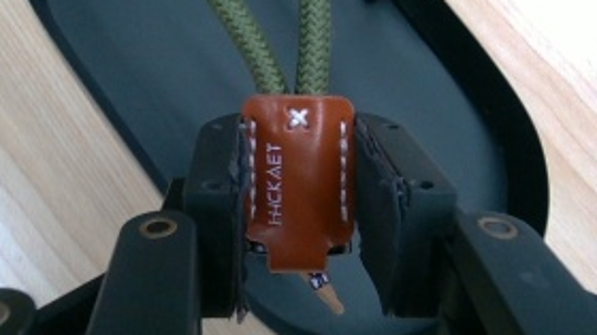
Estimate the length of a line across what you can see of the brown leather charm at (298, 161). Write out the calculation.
True size ≈ 3.5 cm
Edges: (298, 97), (298, 269)
Size in pixels = 269 - 97 = 172 px
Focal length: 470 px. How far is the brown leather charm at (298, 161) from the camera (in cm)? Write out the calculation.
Depth = focal length × true size / size in pixels = 470 × 3.5 / 172 = 9.6 cm
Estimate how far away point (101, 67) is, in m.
0.232
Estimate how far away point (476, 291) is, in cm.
6.2
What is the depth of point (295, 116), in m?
0.095
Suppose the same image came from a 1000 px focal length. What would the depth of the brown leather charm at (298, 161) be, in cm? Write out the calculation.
Depth = focal length × true size / size in pixels = 1000 × 3.5 / 172 = 20.3 cm
